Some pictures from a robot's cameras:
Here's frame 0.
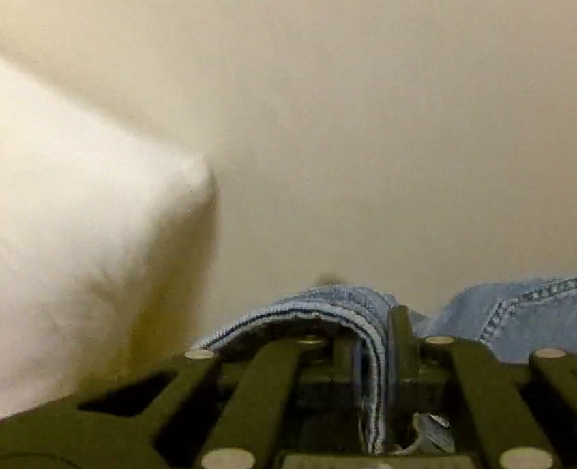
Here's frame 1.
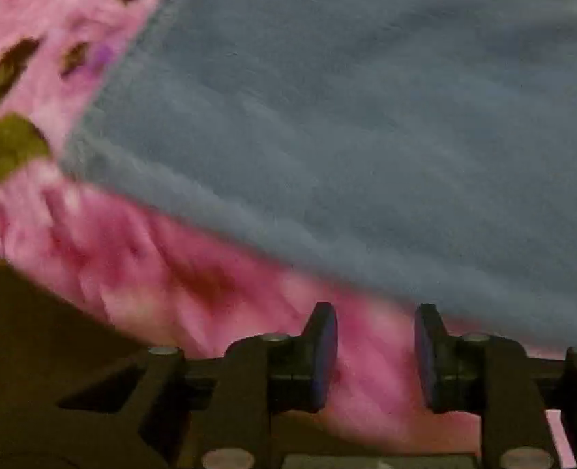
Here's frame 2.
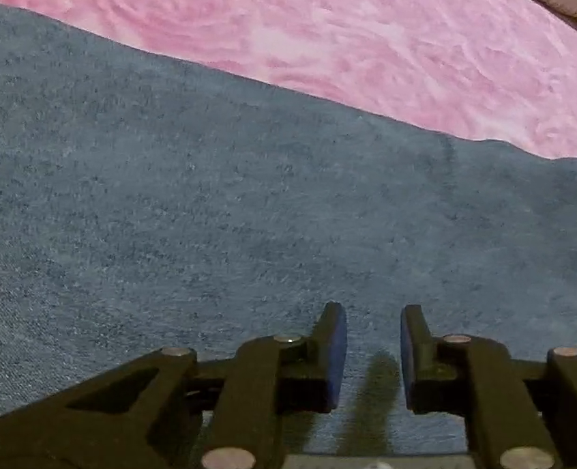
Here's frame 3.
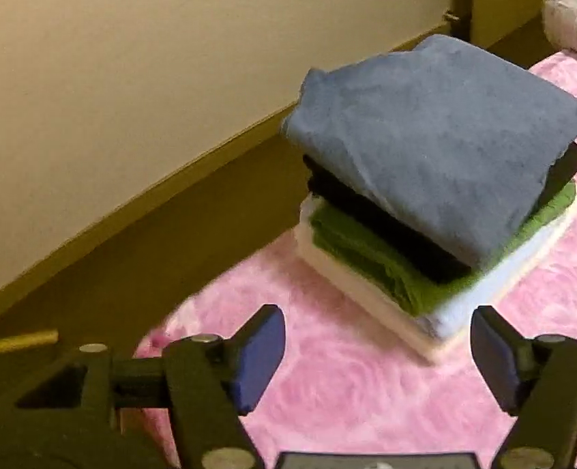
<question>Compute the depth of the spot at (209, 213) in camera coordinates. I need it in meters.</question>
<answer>It's 1.480 m away.</answer>
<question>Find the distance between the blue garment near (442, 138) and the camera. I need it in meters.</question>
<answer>Close to 0.437 m.</answer>
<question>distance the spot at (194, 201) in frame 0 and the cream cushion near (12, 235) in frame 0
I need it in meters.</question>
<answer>I get 0.157 m.</answer>
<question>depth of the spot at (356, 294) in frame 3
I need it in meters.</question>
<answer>Roughly 0.557 m from the viewpoint.</answer>
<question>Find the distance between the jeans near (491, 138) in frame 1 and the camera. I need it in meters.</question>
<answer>0.186 m or so.</answer>
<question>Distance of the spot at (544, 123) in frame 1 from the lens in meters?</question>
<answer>Looks like 0.181 m.</answer>
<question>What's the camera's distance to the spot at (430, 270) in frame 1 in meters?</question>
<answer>I'd estimate 0.179 m.</answer>
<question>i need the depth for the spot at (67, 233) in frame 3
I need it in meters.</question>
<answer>1.386 m.</answer>
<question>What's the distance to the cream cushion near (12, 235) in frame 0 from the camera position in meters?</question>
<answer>Looks like 0.348 m.</answer>
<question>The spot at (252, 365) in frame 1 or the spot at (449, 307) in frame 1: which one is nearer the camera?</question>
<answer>It looks like the spot at (252, 365) in frame 1 is nearer.</answer>
